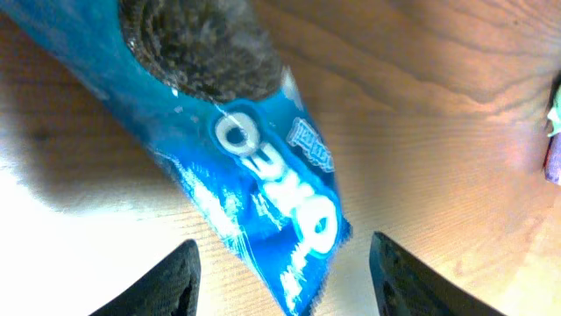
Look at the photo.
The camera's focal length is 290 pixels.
I want to point straight at the blue Oreo pack at (242, 150). In my camera view, up or down?

up

Left or right: which way must the jaws travel to line up with the blue Oreo pack at (242, 150)?

left

Compute the distance along the gripper's forward axis from the finger tips to the blue Oreo pack at (242, 150). Give it in cm.

1.7

